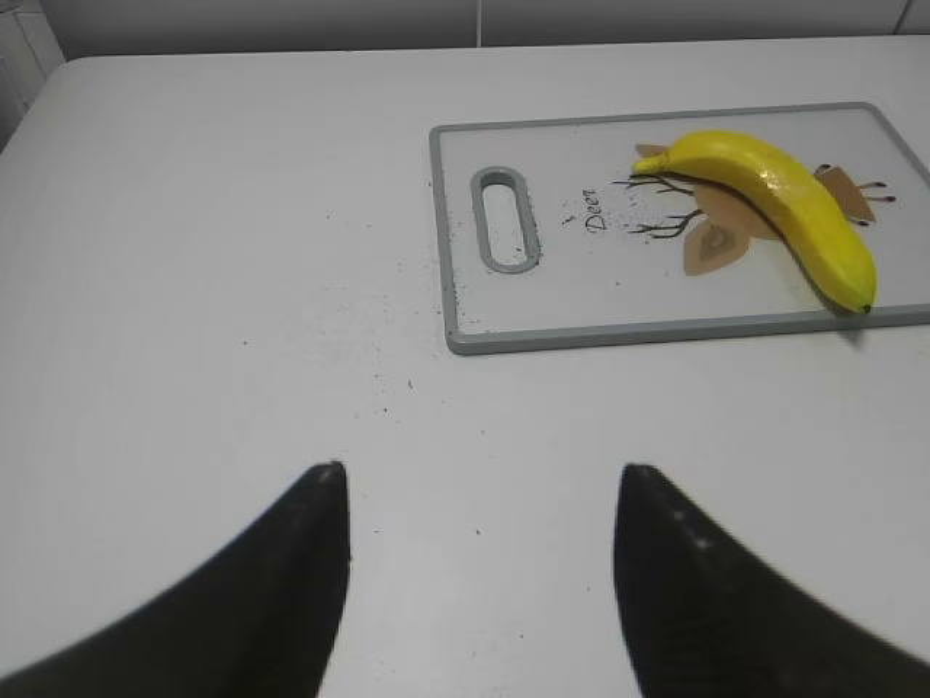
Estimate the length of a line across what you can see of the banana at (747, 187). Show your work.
Physical size ≈ 16.2 cm
Edge pixels: (676, 141), (876, 270)
Apparent size = √((876 − 676)² + (270 − 141)²) = 238 px
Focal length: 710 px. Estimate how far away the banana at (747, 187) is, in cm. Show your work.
Depth = focal length × physical size / apparent size = 710 × 16.2 / 238 = 48.3 cm
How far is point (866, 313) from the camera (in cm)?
42.1
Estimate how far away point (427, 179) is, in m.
0.537
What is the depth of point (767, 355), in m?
0.431
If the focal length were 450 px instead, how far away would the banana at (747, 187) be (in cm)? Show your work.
Depth = focal length × physical size / apparent size = 450 × 16.2 / 238 = 30.6 cm
